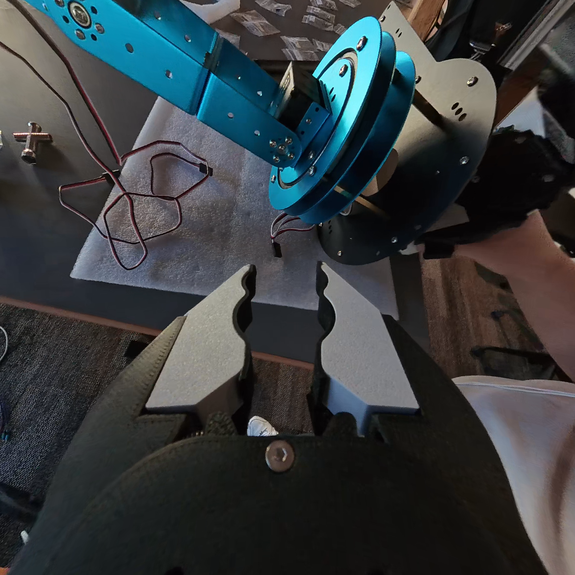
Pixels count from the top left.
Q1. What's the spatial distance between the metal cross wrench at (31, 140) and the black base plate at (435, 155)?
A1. Approx. 33.8 cm

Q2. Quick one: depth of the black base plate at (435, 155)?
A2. Approx. 15.7 cm

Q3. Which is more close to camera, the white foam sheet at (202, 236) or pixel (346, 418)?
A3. Pixel (346, 418)

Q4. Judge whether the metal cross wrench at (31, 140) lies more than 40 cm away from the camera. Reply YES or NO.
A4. NO

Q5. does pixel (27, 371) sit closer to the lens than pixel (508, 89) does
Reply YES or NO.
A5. YES

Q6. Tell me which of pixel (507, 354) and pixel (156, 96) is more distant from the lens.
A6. Pixel (507, 354)

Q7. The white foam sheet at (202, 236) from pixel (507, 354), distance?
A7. Approx. 208.5 cm

